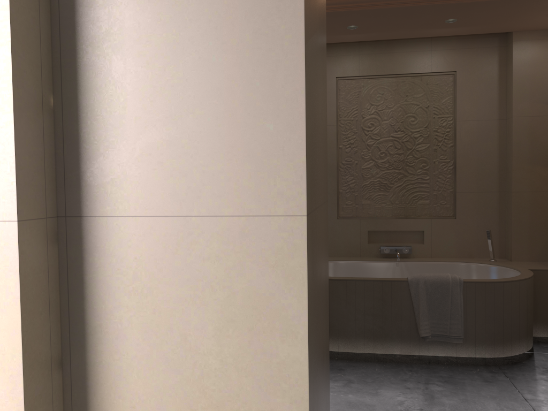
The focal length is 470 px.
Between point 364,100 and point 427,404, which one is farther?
point 364,100

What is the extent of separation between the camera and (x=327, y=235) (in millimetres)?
1560

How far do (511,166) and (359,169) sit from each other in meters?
1.30

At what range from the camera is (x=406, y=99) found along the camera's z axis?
435 centimetres

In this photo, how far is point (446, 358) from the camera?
3.29m

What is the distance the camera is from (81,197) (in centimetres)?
90

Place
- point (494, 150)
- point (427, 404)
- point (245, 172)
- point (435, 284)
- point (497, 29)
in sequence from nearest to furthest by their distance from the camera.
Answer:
1. point (245, 172)
2. point (427, 404)
3. point (435, 284)
4. point (497, 29)
5. point (494, 150)

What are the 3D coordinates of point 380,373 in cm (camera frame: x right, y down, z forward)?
(69, 108, 305)

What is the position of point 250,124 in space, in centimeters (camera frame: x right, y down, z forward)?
(-4, -14, 84)

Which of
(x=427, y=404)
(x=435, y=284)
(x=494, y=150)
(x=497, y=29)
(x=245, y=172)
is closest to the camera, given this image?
(x=245, y=172)

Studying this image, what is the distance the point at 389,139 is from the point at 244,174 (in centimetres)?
376

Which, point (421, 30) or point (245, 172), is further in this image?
point (421, 30)

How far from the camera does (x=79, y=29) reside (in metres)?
0.89

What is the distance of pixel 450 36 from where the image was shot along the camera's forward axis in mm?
4244

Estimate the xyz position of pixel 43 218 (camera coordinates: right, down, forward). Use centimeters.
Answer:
(-42, 2, 87)

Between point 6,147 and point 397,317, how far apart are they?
304 centimetres

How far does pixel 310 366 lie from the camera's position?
89 cm

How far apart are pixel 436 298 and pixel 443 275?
17 centimetres

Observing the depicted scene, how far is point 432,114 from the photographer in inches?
170

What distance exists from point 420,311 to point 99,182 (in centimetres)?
282

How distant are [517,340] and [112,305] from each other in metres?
3.26

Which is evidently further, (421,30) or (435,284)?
(421,30)

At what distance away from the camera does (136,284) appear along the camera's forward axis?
0.89m
